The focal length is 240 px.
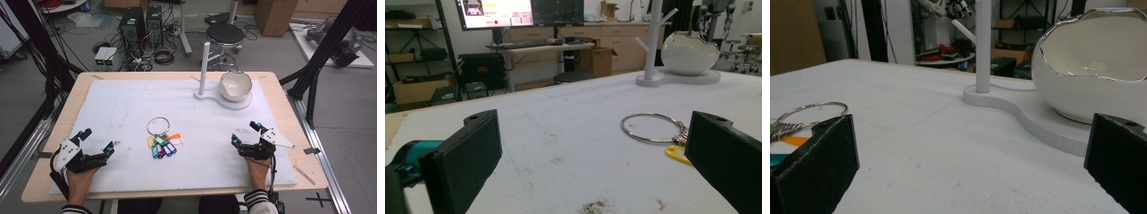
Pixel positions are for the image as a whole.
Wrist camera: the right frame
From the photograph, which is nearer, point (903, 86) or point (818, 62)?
point (903, 86)

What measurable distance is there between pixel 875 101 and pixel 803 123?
10.4cm

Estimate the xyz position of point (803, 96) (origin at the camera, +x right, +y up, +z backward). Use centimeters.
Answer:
(-27.2, 2.0, -40.8)

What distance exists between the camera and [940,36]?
3.32 m

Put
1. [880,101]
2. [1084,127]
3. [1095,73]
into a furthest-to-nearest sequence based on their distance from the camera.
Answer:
[880,101] → [1095,73] → [1084,127]

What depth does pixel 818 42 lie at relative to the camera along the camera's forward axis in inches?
74.04

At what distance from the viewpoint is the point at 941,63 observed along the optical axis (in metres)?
3.02

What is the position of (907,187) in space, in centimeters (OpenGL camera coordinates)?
(-4.1, -6.5, -19.0)

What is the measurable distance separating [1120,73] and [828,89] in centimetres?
45.3

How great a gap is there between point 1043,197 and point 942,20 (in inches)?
132.01

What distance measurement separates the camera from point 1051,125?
0.820ft

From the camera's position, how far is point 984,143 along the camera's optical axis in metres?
0.25

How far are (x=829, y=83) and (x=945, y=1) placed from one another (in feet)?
9.01

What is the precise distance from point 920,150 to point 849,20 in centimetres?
193.6

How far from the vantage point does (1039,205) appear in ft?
0.56

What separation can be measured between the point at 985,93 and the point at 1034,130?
10.5 centimetres

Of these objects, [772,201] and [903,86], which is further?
[903,86]

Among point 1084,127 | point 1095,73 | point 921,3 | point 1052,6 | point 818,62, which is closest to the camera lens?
point 1084,127

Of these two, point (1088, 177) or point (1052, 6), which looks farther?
point (1052, 6)

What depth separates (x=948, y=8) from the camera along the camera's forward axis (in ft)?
9.70

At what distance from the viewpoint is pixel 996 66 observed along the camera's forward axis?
68.27 inches

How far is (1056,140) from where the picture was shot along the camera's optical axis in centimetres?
23.7

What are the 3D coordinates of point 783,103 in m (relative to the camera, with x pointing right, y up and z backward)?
(-0.286, 0.006, -0.377)
